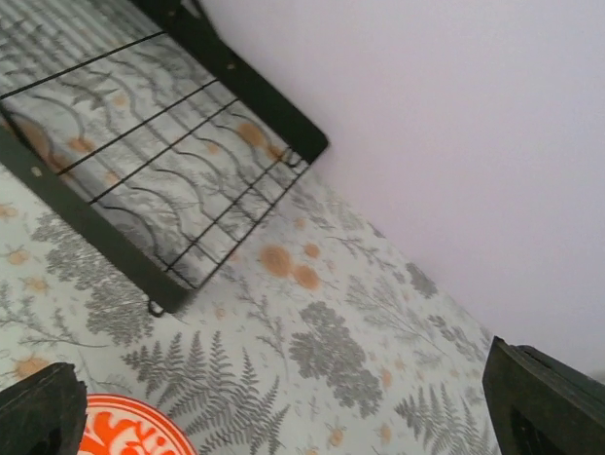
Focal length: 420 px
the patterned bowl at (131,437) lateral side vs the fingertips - left
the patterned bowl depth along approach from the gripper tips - 8.5cm
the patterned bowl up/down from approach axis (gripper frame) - down by 12.6cm
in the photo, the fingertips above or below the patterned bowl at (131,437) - above
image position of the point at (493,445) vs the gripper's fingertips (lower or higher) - lower
